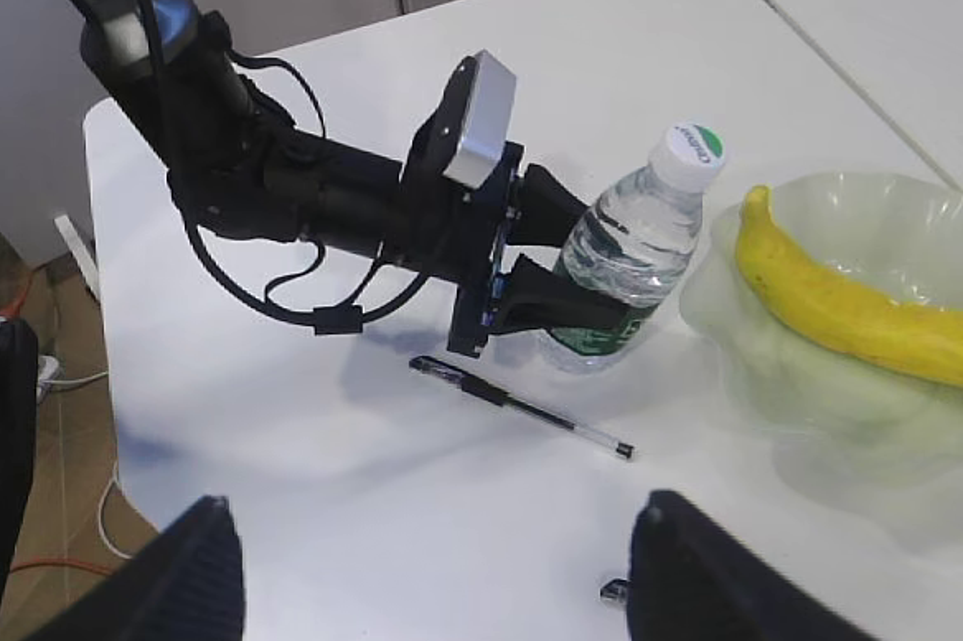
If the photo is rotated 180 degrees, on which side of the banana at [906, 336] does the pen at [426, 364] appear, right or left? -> right
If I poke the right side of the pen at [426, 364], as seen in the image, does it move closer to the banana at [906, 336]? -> no
